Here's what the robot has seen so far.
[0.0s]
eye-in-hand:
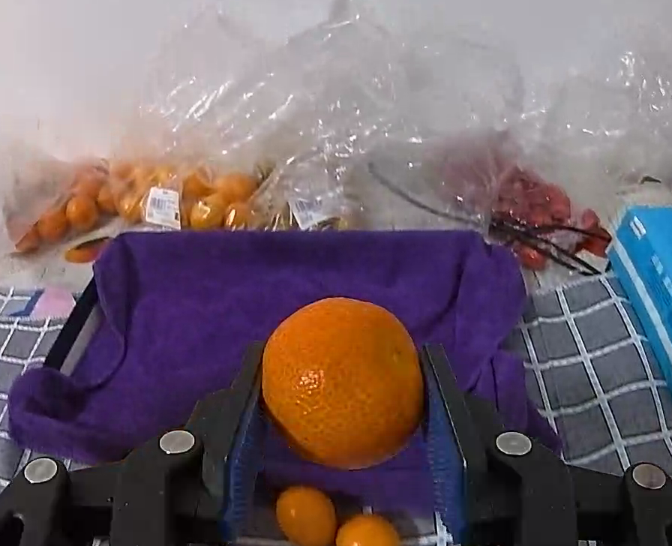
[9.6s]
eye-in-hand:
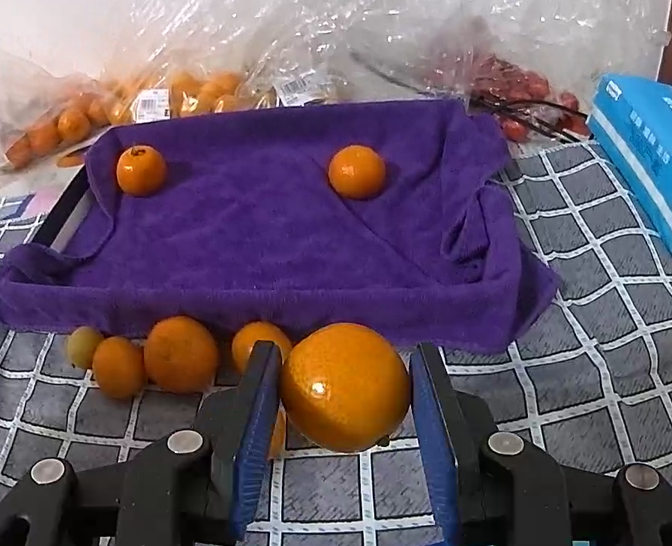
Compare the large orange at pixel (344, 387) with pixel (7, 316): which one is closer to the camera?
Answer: the large orange at pixel (344, 387)
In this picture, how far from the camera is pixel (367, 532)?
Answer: around 18.5 cm
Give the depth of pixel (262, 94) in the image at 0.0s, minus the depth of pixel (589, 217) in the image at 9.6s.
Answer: 12.3 cm
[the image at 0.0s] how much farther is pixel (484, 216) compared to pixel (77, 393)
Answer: around 6.7 cm
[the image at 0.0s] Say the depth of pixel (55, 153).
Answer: around 52.5 cm
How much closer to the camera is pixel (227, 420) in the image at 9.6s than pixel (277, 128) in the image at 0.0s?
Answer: 33.1 cm
